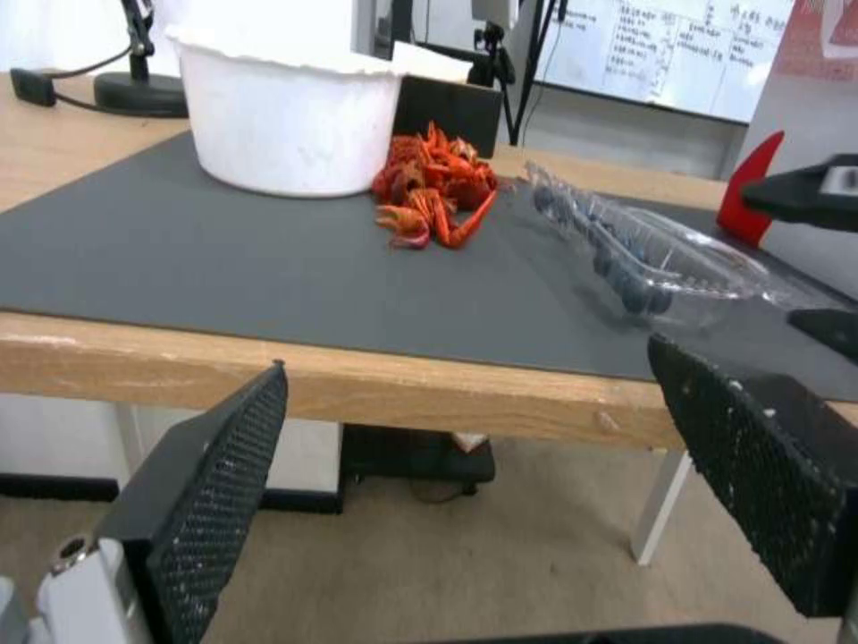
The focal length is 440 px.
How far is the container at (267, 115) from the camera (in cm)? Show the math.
True size ≈ 18.6 cm
Edge pixels: (187, 102), (389, 136)
Apparent size = sqrt((389 - 187)^2 + (136 - 102)^2) = 205 px
Depth = focal length * true size / apparent size = 440 * 18.6 / 205 = 39.9 cm
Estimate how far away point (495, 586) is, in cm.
107.4
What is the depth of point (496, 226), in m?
0.43
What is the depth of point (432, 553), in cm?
111.5
